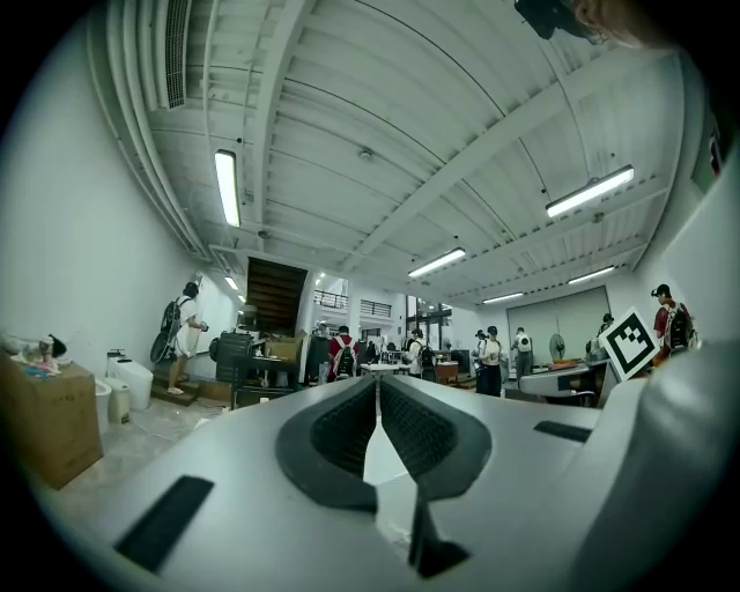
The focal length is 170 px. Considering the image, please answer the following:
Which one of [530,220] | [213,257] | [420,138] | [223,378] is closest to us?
[420,138]

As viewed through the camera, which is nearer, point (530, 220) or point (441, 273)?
point (530, 220)

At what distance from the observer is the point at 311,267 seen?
11.083ft

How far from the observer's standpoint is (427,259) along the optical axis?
10.660ft

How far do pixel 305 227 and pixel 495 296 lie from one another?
17.197ft

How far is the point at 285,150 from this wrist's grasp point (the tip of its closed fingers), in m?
2.06

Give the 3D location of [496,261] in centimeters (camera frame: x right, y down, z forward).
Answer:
(247.4, -63.1, 305.5)

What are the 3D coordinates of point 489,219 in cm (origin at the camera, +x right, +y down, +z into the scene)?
(159.2, -101.7, 202.7)

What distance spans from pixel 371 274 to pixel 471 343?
4.20m

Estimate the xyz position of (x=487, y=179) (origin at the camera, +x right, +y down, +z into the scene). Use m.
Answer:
(1.218, -1.214, 1.474)

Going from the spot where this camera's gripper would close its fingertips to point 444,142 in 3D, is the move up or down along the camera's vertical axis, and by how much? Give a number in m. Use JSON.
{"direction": "up", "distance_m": 1.395}

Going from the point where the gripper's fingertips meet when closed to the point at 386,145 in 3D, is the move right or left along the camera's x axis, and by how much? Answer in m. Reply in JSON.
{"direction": "right", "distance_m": 0.115}

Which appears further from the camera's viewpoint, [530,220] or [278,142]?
[530,220]

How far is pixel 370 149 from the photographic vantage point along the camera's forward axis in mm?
1348

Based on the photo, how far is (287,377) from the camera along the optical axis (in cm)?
280.4

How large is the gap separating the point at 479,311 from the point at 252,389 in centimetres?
659.6

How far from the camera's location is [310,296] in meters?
3.46

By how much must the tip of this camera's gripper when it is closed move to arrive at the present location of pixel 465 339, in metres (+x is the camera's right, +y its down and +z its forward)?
(3.175, 1.542, 5.415)

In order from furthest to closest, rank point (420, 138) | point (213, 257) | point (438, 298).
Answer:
point (438, 298) → point (213, 257) → point (420, 138)

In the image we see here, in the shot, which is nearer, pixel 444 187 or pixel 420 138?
pixel 420 138

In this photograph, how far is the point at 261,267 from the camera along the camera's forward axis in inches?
131.50

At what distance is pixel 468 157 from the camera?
120.8cm

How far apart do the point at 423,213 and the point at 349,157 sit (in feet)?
3.76

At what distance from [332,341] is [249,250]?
7.312 ft

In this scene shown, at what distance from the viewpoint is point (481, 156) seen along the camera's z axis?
1.12 m

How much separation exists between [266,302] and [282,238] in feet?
6.46

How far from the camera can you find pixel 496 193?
161.3cm
